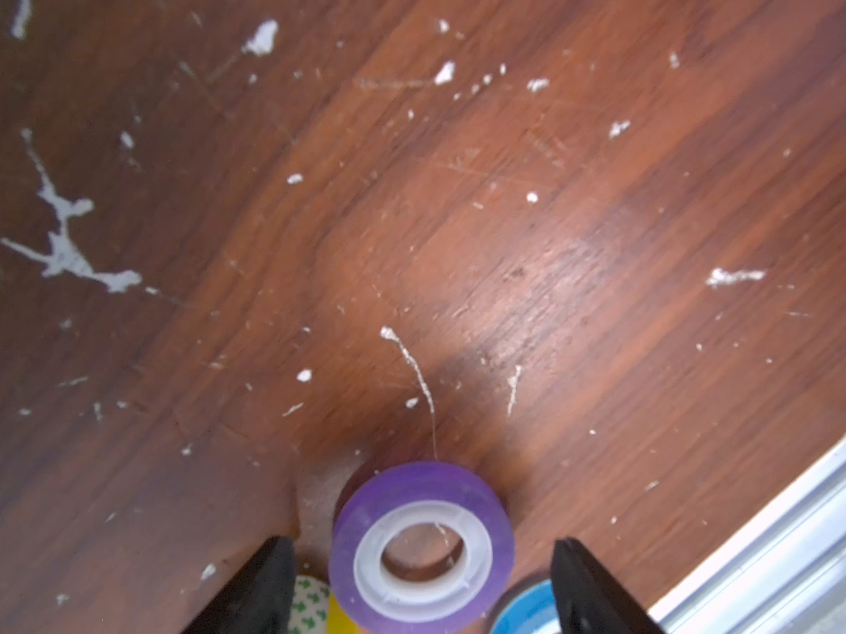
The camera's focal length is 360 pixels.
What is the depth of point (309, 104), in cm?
7.7
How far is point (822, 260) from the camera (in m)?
0.104
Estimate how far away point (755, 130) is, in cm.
9.2
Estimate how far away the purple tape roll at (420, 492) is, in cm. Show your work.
Physical span: about 5.2 cm
Edge pixels: (332, 547), (513, 547)
Apparent span = 513 - 332 = 181 px
Depth = focal length * physical span / apparent span = 360 * 5.2 / 181 = 10.3 cm
